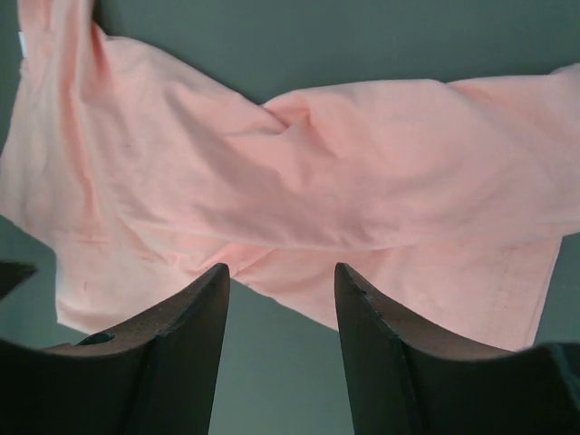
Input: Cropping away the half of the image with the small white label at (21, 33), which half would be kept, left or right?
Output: right
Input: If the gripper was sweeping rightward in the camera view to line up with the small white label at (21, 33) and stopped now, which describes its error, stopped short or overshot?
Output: overshot
